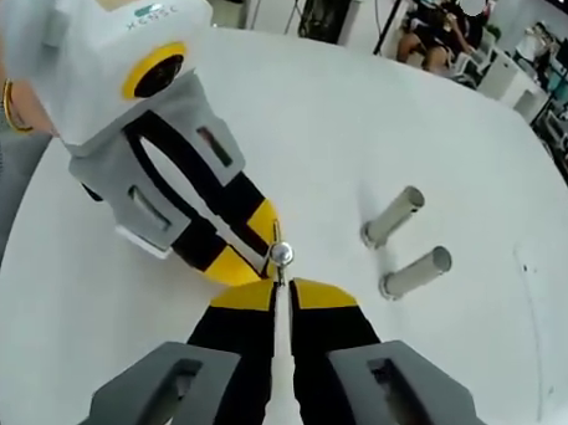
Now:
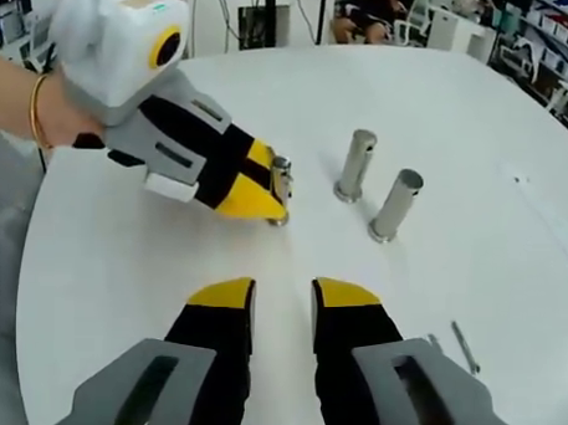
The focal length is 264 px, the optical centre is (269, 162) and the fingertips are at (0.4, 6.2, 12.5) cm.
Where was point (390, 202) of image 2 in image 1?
[412, 268]
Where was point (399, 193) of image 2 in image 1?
[425, 266]
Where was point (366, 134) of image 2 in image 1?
[416, 195]
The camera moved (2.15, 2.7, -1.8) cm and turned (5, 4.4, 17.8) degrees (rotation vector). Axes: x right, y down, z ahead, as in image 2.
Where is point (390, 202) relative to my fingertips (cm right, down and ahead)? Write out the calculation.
Same point in image 1: (412, 268)
Lens distortion: too large to triangulate
Estimated depth ≈ 17.1 cm
Right of the camera ≈ 8.5 cm
Down from the camera ≈ 2.8 cm
From the fingertips = (right, down, depth) - fingertips = (8.5, 2.8, 17.1) - (0.4, 6.2, 12.5) = (8.1, -3.4, 4.6) cm
Between the fingers? no
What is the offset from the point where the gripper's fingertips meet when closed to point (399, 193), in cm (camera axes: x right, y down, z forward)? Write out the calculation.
Same point in image 1: (425, 266)
Lens distortion: too large to triangulate
Estimated depth ≈ 16.0 cm
Right of the camera ≈ 8.6 cm
Down from the camera ≈ 2.0 cm
From the fingertips = (right, down, depth) - fingertips = (8.6, 2.0, 16.0) - (0.4, 6.2, 12.5) = (8.2, -4.2, 3.5) cm
Between the fingers? no
